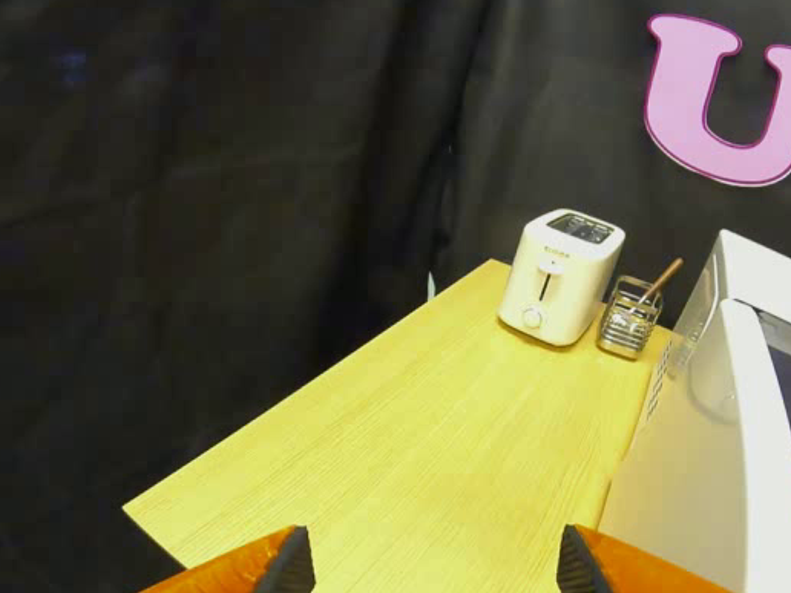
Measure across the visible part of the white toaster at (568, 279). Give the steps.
Physical size ≈ 13.8 cm
Edges: (514, 259), (603, 293)
Apparent size = √((603 - 514)² + (293 - 259)²) = 95 px
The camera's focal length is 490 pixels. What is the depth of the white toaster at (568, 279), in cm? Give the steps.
Depth = focal length × physical size / apparent size = 490 × 13.8 / 95 = 71.2 cm
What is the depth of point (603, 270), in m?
0.660
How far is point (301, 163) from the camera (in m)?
0.563
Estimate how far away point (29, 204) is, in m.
0.316
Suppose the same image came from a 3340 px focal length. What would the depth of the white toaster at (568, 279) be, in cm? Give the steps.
Depth = focal length × physical size / apparent size = 3340 × 13.8 / 95 = 485.2 cm
